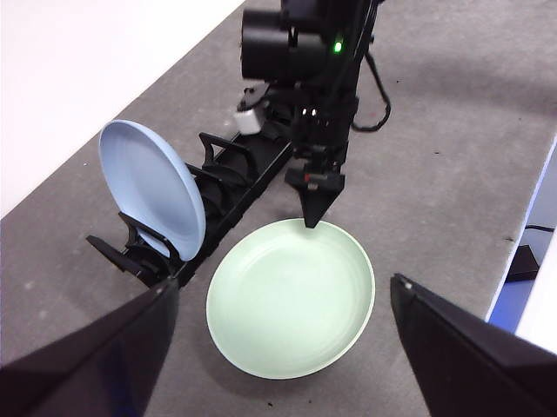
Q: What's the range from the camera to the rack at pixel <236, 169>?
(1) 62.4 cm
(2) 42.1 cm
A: (1)
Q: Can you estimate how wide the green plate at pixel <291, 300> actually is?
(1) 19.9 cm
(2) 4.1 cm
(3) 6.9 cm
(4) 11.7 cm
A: (1)
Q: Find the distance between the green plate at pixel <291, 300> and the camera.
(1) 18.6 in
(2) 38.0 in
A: (1)
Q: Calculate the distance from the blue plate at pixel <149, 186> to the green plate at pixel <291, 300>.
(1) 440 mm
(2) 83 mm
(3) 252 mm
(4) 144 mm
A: (3)
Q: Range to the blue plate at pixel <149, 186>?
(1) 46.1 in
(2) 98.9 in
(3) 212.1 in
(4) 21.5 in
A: (4)
